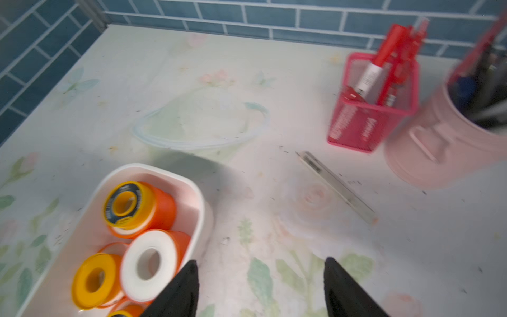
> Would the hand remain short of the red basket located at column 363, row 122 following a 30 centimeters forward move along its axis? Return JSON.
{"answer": false}
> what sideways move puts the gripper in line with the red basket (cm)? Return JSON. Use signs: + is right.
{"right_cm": 14.1}
